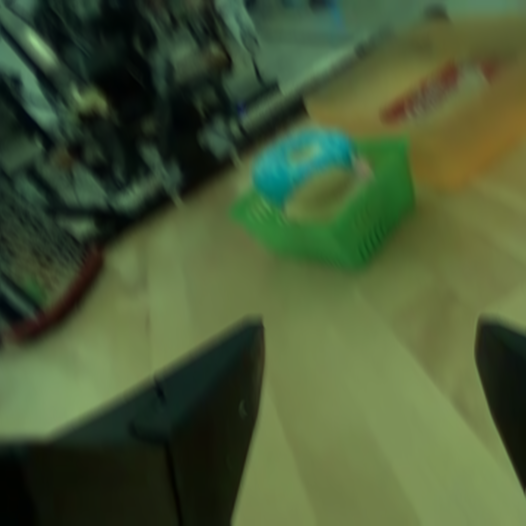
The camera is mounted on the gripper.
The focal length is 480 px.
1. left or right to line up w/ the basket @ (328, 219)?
left
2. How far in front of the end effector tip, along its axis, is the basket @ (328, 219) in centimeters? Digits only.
24.2
